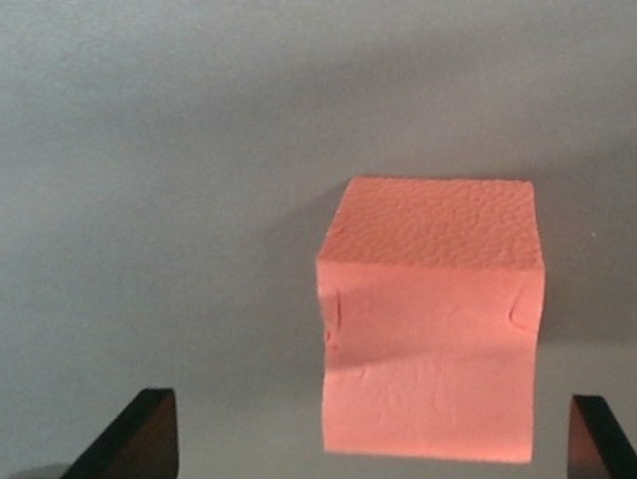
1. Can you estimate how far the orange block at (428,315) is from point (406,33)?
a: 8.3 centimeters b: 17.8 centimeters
a
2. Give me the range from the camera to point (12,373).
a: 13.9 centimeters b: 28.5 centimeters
b
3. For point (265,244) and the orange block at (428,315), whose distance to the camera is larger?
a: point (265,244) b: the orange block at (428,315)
a
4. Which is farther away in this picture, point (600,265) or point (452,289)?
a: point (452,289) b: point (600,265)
b
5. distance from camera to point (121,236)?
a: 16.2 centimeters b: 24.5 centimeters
b
